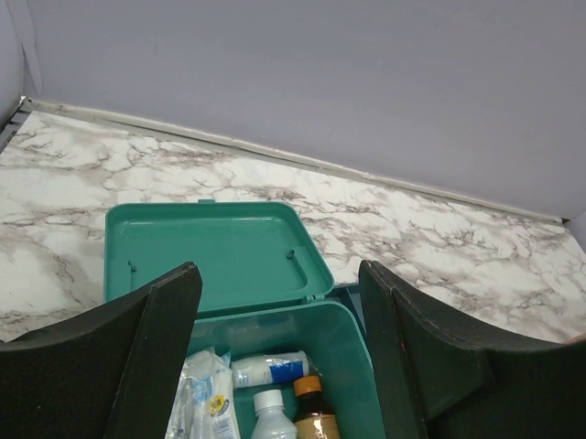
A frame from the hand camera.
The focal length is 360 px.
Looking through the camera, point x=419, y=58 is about 0.547 m away.
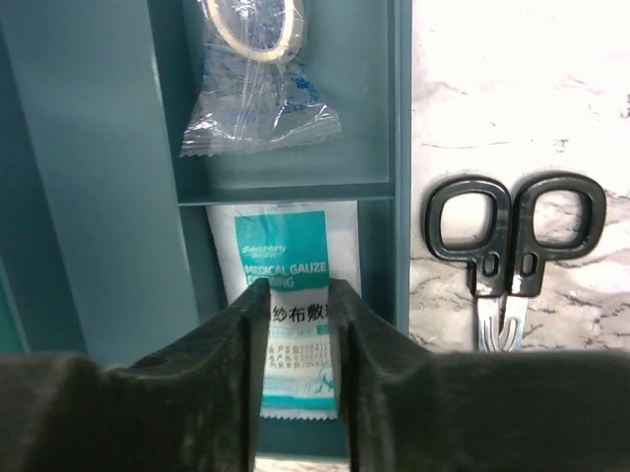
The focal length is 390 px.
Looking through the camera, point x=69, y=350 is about 0.178 m away.
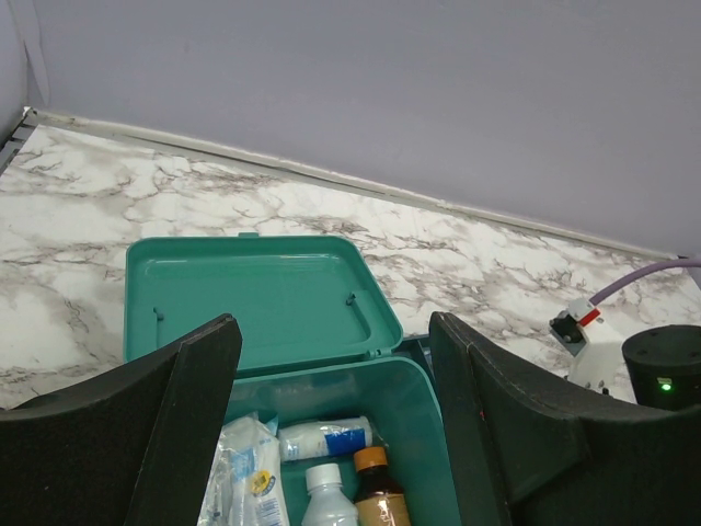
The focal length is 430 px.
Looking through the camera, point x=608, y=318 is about 0.656 m away.
